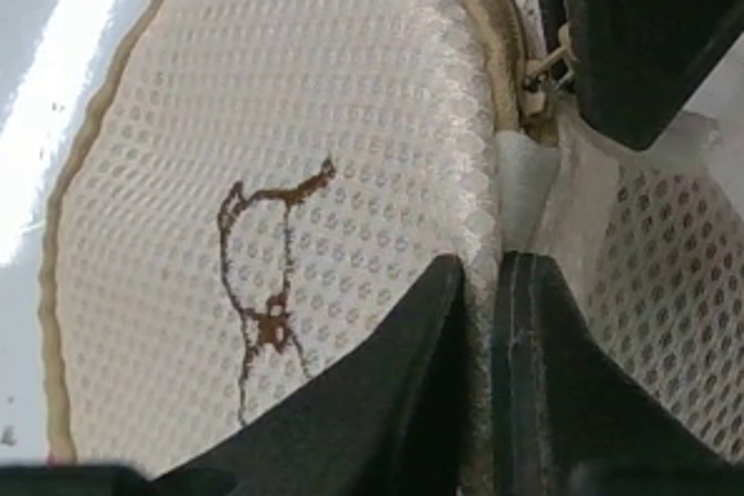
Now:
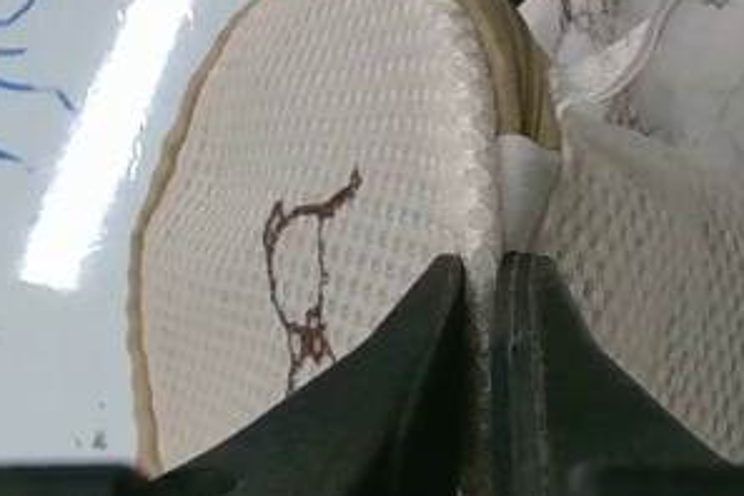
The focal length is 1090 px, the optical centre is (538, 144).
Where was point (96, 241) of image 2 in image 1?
[12, 228]
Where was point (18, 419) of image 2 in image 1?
out of view
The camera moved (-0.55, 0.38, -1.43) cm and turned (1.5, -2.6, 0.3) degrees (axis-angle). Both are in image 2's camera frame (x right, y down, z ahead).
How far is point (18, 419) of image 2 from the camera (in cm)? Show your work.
In image 1: out of view, so can't triangulate
Estimated depth ≈ 36.0 cm
